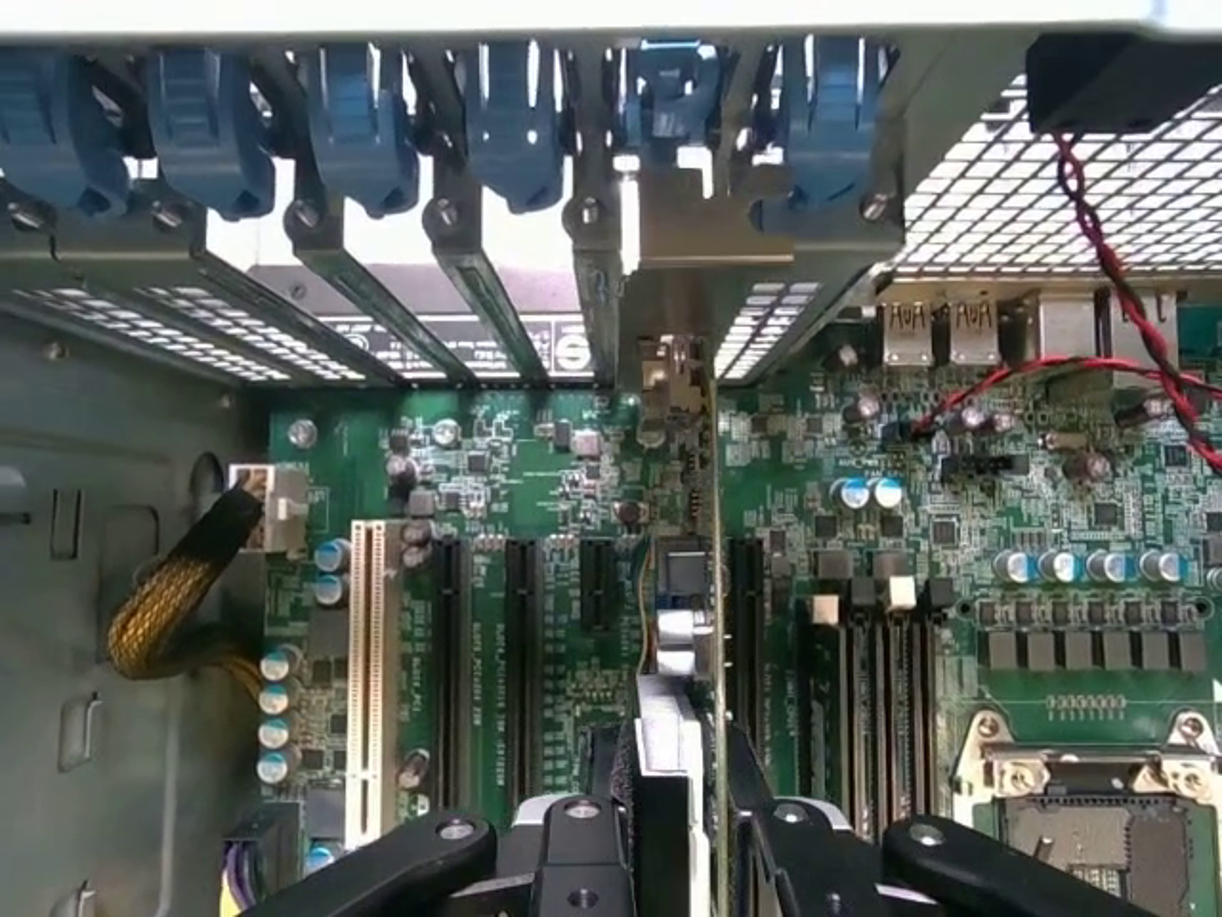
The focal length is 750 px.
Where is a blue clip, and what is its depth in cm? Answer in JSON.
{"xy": [210, 132], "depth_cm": 9.5}
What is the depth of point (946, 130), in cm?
11.3
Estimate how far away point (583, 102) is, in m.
0.102
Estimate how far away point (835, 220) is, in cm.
10.8
